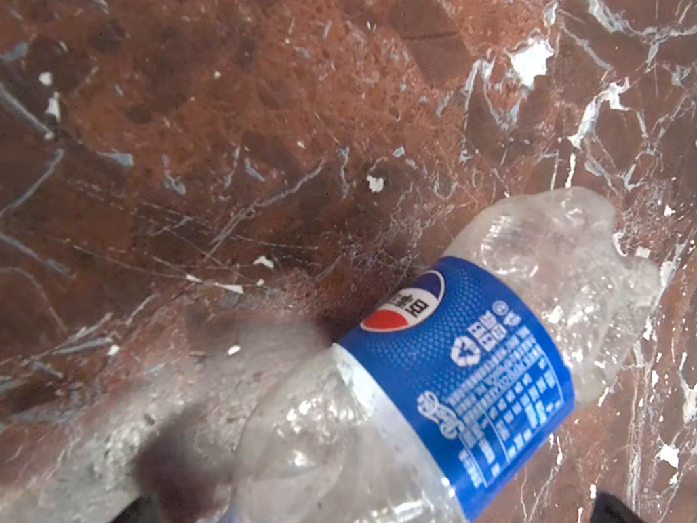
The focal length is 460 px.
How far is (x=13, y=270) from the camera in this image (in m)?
0.109

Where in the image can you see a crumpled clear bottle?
(459, 365)

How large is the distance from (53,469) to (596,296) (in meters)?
0.143

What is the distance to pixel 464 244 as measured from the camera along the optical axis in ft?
0.420

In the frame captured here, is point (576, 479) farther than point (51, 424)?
Yes

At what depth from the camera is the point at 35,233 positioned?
0.361 ft

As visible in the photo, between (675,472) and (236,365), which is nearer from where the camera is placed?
(236,365)

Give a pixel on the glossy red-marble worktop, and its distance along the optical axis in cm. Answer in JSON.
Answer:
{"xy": [79, 104], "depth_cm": 11.0}

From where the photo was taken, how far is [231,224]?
12.9 cm

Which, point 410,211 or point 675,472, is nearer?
point 410,211

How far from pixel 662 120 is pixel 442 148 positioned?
13.1 cm

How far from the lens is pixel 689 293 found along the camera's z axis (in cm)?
24.5

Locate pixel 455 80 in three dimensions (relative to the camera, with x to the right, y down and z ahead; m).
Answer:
(0.037, -0.057, 0.153)

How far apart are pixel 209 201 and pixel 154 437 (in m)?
0.063

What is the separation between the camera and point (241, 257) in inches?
5.19

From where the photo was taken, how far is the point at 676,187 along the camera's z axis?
222 millimetres

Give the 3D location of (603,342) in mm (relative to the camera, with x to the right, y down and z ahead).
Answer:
(69, 20, 119)

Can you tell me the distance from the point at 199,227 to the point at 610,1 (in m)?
0.180

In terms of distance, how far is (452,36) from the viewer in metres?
0.150
